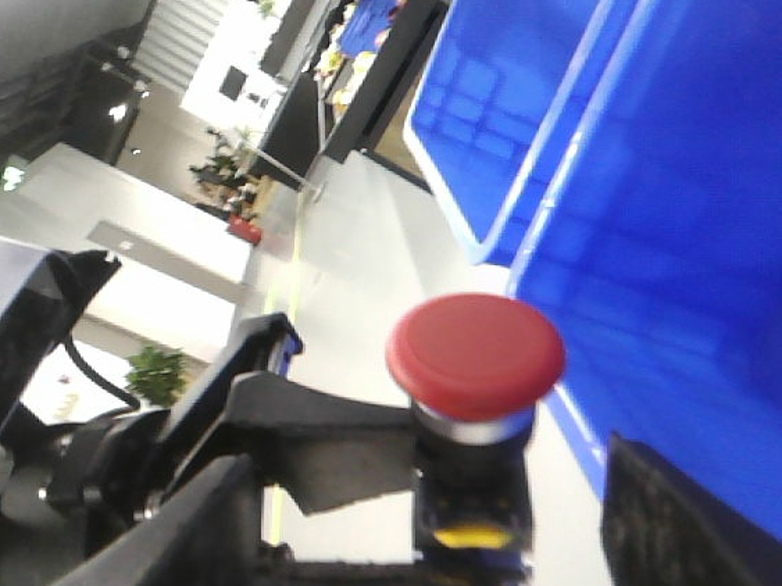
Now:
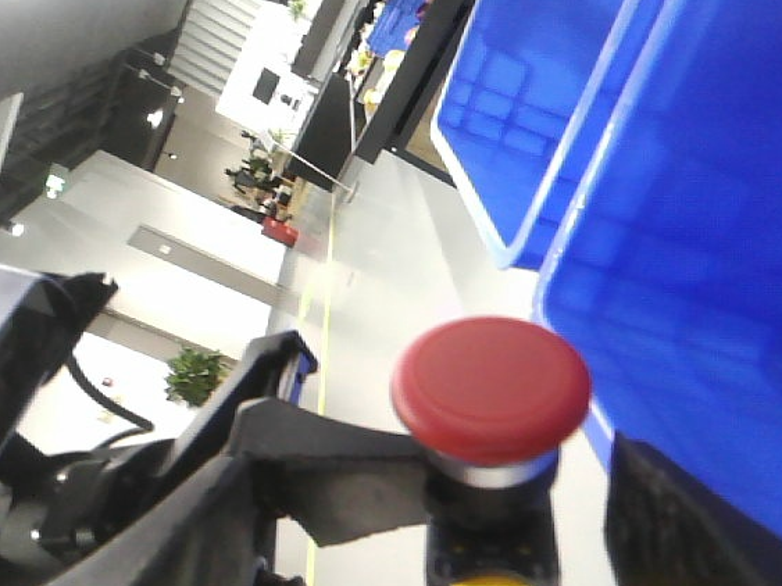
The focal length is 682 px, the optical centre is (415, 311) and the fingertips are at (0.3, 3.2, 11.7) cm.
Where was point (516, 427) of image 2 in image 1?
[498, 386]
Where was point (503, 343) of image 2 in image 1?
[487, 313]
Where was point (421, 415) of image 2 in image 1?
[414, 376]
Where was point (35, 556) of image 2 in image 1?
[40, 513]
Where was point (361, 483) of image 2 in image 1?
[349, 451]
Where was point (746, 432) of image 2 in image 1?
[702, 418]
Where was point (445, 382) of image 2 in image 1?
[435, 347]
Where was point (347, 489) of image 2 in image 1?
[336, 457]
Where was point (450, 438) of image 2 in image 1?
[441, 396]
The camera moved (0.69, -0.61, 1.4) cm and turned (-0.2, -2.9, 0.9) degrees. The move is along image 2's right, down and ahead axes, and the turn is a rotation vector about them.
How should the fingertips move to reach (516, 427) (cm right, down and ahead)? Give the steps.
Same point in image 1: (498, 386)
Lens distortion: small
Without the rotation = (498, 386) rotated by (0.2, 2.9, -0.9) degrees = (534, 383)
Parallax in y = 383 - 427 = -44 px
Pixels from centre = 383 - 311 = 72 px
Depth = (focal length × move down - pixels from centre × move ahead) / parallax = (682 × (-0.61) - 72 × 1.4) / (-44) = (-416.02 - 100.8) / (-44) = -516.82 / (-44) = 11.7 cm
Right of the camera = (x - centre x) × depth / focal length = (516 - 415) × 11.7 / 682 = 1.7 cm
Down from the camera = (y - centre y) × depth / focal length = (427 - 311) × 11.7 / 682 = 2.0 cm
From the fingertips = (right, down, depth) - fingertips = (1.7, 2.0, 11.7) - (0.3, 3.2, 11.7) = (1.4, -1.2, 0.0) cm
Would closing now pinch that exact spot? maybe
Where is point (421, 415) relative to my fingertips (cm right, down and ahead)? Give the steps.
Same point in image 1: (414, 376)
Lens distortion: small
Without the rotation = (414, 376) rotated by (0.2, 2.9, -0.9) degrees = (450, 373)
Parallax in y = 373 - 415 = -42 px
Pixels from centre = 373 - 311 = 62 px
Depth = (focal length × move down - pixels from centre × move ahead) / parallax = (682 × (-0.61) - 62 × 1.4) / (-42) = (-416.02 - 86.8) / (-42) = -502.82 / (-42) = 12.0 cm
Right of the camera = (x - centre x) × depth / focal length = (421 - 415) × 12.0 / 682 = 0.1 cm
Down from the camera = (y - centre y) × depth / focal length = (415 - 311) × 12.0 / 682 = 1.8 cm
From the fingertips = (right, down, depth) - fingertips = (0.1, 1.8, 12.0) - (0.3, 3.2, 11.7) = (-0.2, -1.4, 0.3) cm
Would closing now pinch that exact spot? maybe
